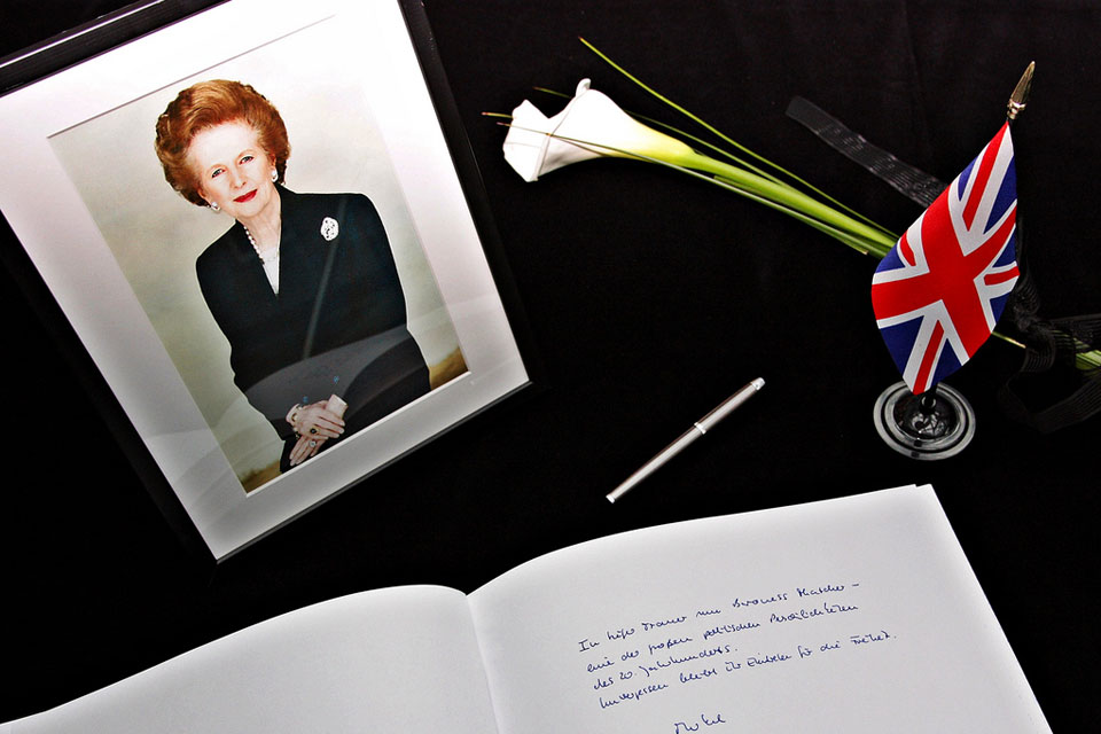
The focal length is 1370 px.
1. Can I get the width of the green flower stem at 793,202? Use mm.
About 12 mm
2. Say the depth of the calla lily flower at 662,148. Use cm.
About 101 cm
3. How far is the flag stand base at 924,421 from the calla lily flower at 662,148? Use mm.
About 274 mm
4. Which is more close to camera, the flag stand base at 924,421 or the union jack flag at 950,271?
The union jack flag
